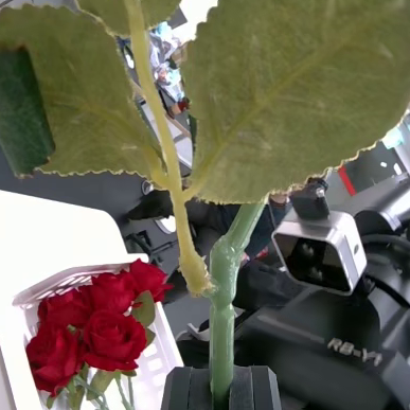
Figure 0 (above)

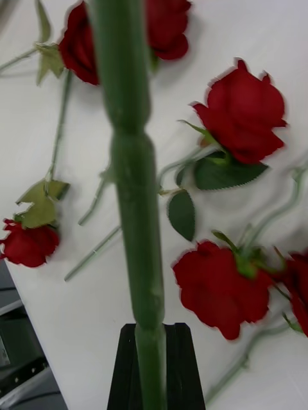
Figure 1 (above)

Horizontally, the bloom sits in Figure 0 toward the left.
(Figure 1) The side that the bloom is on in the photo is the right.
